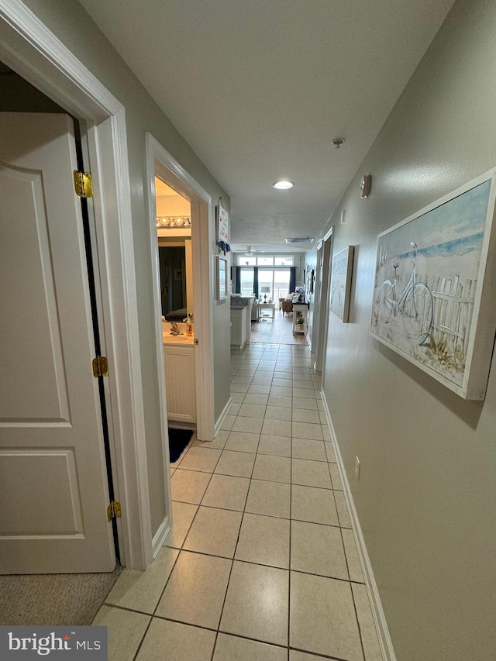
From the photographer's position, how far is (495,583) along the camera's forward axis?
22.6 inches

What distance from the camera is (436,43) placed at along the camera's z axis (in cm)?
94

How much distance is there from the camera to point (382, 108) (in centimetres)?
133

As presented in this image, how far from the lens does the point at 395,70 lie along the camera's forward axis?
110 cm

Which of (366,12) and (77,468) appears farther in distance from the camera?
(77,468)

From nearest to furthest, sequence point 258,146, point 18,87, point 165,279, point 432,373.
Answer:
point 432,373
point 18,87
point 258,146
point 165,279

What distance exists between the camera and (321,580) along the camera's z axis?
136cm

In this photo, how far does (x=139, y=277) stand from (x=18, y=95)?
0.81 m

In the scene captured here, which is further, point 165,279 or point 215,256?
point 165,279

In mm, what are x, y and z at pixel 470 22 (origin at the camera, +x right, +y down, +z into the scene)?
(645, -896, 768)

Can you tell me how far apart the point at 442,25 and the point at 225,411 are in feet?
9.91

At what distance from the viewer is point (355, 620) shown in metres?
1.20

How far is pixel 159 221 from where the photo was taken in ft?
9.14

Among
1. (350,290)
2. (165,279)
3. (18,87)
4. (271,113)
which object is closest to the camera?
(18,87)

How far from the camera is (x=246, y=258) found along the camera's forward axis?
12.0 meters

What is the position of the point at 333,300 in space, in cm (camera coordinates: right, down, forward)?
(93, -33, 287)

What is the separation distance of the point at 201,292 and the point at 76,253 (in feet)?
3.95

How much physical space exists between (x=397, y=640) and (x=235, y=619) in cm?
66

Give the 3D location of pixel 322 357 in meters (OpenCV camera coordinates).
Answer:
(1.14, 0.42, 4.08)

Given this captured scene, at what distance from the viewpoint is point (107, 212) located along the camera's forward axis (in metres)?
1.07

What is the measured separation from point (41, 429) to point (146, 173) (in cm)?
128

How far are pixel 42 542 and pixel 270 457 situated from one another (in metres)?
1.59
